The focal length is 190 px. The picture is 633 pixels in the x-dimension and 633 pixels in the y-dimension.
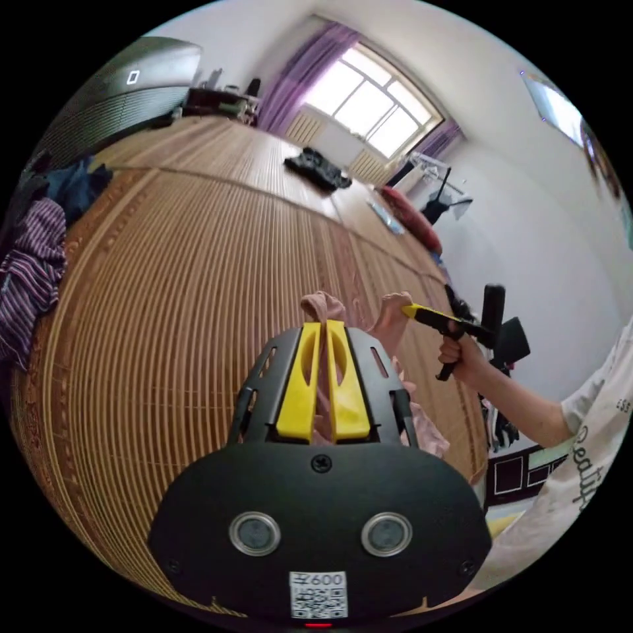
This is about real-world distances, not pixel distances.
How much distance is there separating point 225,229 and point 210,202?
4.51 inches

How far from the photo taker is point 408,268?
0.972 metres

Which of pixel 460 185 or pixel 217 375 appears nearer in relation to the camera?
pixel 217 375

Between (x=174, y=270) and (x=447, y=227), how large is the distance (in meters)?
5.056

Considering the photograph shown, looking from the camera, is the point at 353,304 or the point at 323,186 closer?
the point at 353,304

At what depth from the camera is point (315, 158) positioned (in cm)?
102.9

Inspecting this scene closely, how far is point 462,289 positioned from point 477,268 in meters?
0.555

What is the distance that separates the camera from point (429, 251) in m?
1.597

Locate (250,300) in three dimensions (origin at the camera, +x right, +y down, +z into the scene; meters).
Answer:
(-0.133, -0.044, 0.342)

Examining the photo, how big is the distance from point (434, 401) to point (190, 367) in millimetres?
754

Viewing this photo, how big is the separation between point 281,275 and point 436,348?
765 millimetres

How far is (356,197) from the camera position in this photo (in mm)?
1103

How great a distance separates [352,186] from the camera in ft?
4.022

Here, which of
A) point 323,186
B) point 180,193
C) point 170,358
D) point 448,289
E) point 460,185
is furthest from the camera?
point 460,185

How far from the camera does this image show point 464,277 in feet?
10.279

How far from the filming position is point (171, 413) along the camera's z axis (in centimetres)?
19.0

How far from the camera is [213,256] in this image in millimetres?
328

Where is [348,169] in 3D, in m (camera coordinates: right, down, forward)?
(0.742, -4.011, 3.839)

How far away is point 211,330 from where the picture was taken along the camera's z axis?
27.7 centimetres

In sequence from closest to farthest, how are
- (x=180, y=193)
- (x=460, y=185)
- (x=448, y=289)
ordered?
(x=180, y=193) → (x=448, y=289) → (x=460, y=185)

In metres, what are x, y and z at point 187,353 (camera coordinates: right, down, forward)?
(-0.202, 0.047, 0.239)

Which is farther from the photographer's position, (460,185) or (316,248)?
(460,185)

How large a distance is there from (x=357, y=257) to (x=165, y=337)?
629mm
